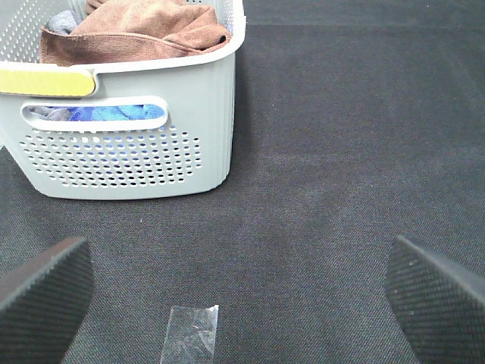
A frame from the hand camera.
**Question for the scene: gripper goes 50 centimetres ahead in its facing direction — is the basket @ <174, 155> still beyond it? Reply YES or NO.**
NO

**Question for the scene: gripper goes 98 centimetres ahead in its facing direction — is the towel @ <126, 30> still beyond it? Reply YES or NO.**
NO

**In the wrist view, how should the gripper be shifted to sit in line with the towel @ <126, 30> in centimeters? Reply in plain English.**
Translate 13.8 centimetres left and 6.3 centimetres up.

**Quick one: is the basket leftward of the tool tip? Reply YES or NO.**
YES

